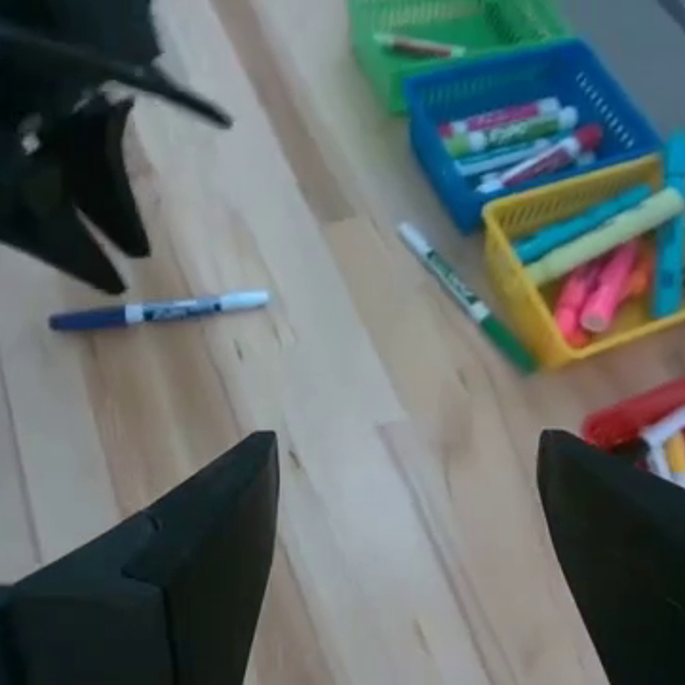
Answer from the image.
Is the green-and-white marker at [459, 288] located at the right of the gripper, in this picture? Yep.
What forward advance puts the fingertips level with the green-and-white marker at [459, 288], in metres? The green-and-white marker at [459, 288] is 0.312 metres ahead.
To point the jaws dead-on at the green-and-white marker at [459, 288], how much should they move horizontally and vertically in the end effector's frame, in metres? The gripper should go 0.062 metres to the right and 0.055 metres down.
